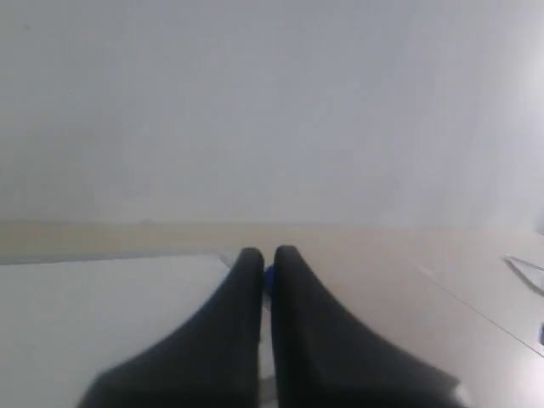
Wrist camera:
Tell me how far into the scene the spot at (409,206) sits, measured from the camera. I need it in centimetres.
121.9cm.

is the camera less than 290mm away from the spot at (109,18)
No.

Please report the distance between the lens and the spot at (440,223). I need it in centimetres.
137.2cm.

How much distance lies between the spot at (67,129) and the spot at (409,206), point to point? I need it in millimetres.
934mm.

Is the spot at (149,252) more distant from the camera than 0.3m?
Yes.

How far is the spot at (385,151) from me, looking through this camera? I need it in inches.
40.7in.

